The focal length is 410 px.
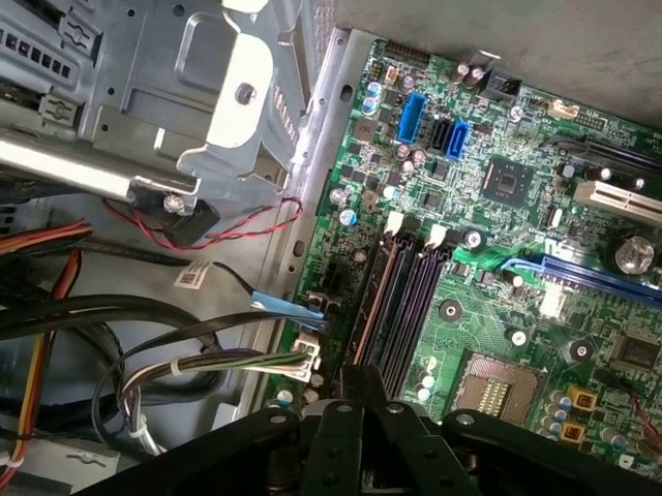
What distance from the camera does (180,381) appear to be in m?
0.23

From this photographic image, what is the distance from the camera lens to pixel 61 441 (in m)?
0.17

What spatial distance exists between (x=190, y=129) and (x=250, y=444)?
0.17 m

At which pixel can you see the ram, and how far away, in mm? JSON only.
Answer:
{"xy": [369, 300], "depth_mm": 194}

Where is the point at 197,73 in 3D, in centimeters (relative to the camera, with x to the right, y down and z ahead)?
(-7.1, -9.4, 21.3)

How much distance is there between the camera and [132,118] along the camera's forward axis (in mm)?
213

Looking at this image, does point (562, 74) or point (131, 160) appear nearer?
point (562, 74)

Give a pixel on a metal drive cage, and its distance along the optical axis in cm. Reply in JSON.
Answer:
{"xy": [208, 93], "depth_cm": 21.4}

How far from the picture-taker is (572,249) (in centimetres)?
21.1

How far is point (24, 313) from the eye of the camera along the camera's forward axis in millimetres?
147

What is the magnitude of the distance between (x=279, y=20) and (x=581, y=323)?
211 mm

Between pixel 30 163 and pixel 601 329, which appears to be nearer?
pixel 30 163

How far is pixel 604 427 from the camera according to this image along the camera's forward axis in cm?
22.2

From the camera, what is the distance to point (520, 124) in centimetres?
20.4

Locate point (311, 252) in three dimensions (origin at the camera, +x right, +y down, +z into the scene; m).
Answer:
(-0.010, 0.000, 0.209)

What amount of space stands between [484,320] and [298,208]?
114 mm

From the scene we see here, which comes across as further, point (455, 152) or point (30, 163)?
point (455, 152)

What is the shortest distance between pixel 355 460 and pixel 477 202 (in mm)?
157

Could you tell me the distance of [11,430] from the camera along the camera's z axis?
167 millimetres
